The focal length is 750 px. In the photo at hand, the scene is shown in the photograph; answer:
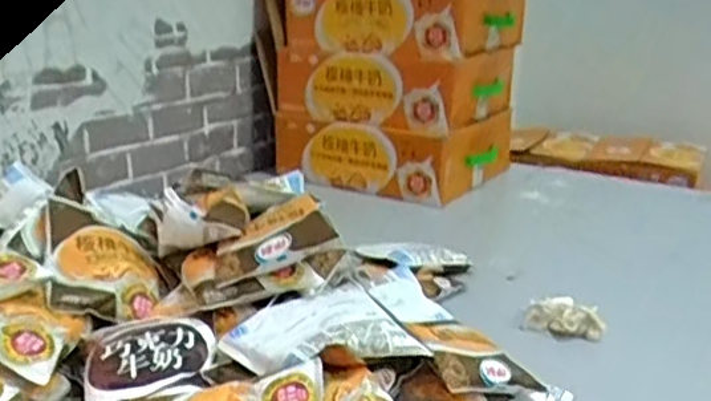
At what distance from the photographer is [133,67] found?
3.288ft

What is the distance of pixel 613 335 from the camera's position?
132.3 centimetres

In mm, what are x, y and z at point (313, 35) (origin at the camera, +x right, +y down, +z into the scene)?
(-64, -252, 1145)

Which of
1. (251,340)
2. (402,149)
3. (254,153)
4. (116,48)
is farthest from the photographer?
(254,153)

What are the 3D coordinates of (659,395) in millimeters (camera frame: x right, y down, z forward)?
(551, 352, 1361)

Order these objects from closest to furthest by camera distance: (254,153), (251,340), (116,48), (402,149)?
(251,340)
(116,48)
(402,149)
(254,153)

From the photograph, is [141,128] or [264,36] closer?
[141,128]

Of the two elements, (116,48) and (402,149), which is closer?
(116,48)

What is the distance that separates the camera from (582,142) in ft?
5.875

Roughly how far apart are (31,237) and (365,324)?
0.946 ft

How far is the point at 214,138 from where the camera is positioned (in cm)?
115.6

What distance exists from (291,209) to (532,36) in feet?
5.876

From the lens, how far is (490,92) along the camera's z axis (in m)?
1.155

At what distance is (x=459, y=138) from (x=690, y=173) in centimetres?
76.4

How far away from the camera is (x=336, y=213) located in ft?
3.913

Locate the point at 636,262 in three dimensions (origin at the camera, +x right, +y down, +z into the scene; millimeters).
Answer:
(445, 98, 1193)

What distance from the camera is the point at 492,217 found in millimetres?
1227

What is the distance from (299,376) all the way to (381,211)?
67.9 cm

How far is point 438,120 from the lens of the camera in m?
1.066

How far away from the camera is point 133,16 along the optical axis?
98.4cm

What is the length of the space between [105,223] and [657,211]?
82.3cm

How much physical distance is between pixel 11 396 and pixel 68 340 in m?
0.062

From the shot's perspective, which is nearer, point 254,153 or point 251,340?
point 251,340
